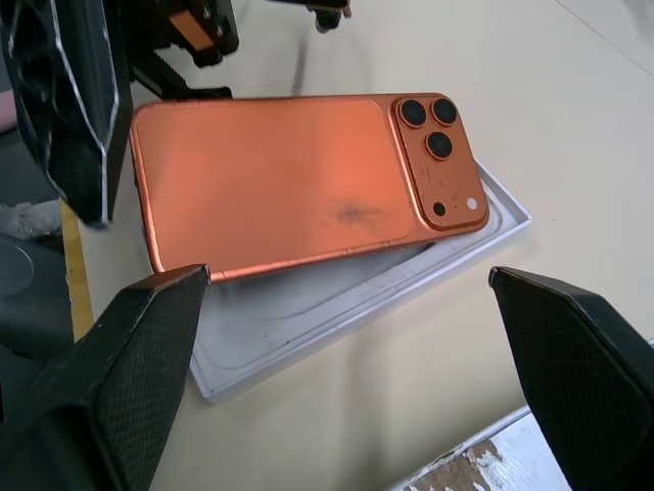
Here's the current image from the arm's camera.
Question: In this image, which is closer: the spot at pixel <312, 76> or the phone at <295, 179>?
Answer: the phone at <295, 179>

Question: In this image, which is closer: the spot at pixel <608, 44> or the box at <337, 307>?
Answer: the box at <337, 307>

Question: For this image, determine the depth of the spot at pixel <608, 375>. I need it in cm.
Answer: about 6.1 centimeters

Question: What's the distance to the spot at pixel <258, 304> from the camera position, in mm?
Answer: about 196 millimeters

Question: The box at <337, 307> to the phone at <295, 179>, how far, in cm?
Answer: about 6.6 centimeters

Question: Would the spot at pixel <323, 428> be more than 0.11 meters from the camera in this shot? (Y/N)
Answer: Y

